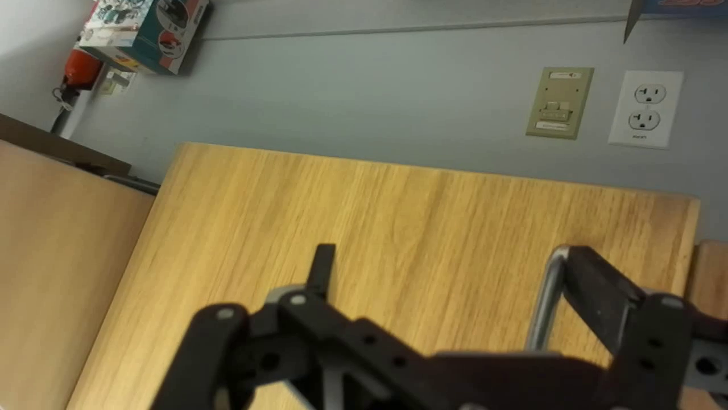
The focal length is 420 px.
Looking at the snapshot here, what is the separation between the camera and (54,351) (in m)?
0.389

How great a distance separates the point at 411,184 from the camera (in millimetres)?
287

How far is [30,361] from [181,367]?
403mm

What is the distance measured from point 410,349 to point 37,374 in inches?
17.39

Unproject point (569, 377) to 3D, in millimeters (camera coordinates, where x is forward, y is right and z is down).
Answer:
(89, 43, 37)

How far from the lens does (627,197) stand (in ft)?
0.744

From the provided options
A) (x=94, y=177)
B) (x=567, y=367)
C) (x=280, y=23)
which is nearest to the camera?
(x=567, y=367)

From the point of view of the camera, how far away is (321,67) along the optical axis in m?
0.906

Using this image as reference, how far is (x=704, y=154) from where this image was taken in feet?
1.717

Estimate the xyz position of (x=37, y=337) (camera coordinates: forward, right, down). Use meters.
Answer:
(0.380, -0.298, 0.120)

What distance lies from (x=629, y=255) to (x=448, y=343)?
10.9 cm

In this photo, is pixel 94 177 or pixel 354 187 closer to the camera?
pixel 354 187

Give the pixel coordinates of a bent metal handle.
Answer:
(545,307)

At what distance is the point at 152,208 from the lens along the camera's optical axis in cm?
42.9

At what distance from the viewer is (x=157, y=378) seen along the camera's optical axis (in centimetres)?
35.0

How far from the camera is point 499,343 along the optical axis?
9.25 inches

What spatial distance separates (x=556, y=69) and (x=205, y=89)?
0.851 m

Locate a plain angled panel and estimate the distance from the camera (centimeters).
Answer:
(62, 267), 39.1 centimeters

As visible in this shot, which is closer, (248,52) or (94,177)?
(94,177)
